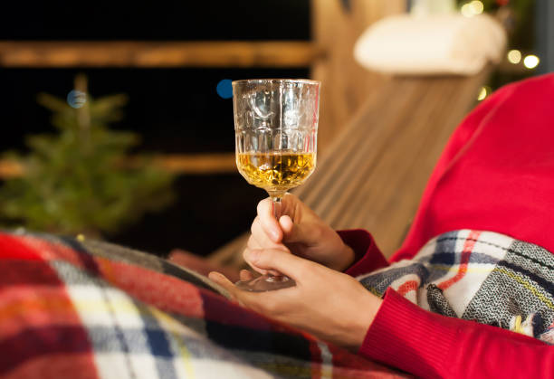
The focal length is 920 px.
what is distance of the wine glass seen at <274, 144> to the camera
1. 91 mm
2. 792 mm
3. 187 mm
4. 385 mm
2.

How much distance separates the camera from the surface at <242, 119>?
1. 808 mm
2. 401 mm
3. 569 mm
1.

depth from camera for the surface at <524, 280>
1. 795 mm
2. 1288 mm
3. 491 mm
1.

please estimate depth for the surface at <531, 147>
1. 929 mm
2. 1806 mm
1.

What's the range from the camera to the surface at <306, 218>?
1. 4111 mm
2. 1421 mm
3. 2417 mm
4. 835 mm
4.

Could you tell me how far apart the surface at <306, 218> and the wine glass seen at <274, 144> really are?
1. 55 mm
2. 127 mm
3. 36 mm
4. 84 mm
4.

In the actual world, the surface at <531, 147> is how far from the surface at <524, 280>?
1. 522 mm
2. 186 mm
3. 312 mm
2.

